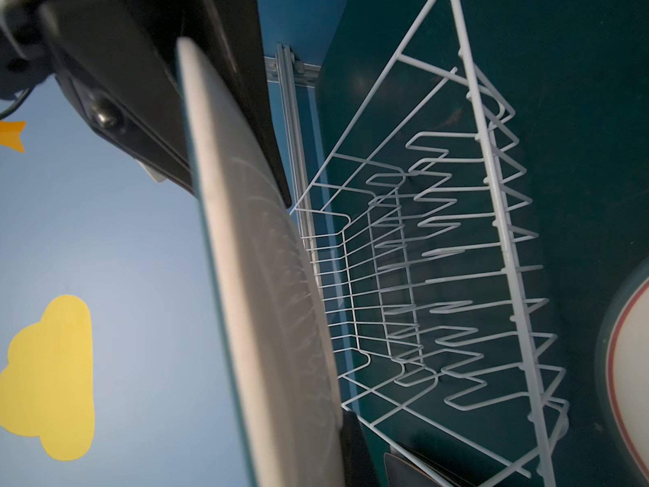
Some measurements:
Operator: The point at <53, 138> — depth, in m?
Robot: 0.513
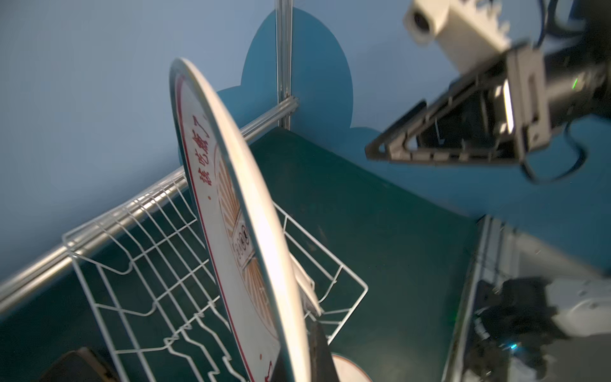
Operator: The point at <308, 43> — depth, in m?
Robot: 0.629
